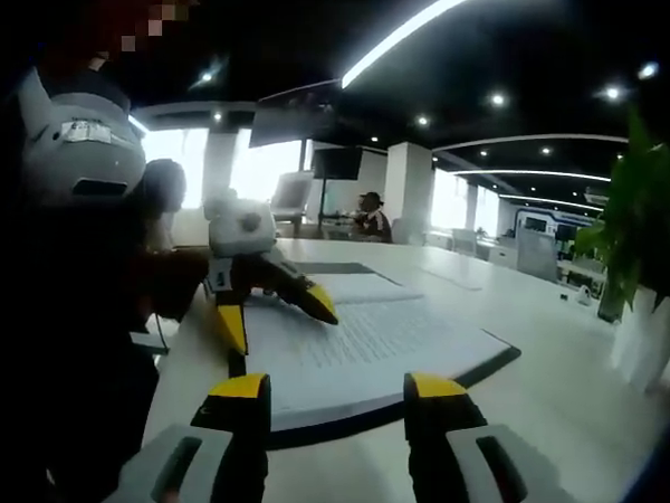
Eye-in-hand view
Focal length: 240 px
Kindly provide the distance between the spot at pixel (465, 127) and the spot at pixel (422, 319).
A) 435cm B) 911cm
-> A
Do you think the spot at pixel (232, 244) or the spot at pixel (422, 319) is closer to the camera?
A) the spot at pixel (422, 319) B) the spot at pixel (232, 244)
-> B
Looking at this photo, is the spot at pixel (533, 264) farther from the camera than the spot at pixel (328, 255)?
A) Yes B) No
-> A
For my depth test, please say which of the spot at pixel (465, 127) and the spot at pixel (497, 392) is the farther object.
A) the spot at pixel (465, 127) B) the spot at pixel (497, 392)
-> A
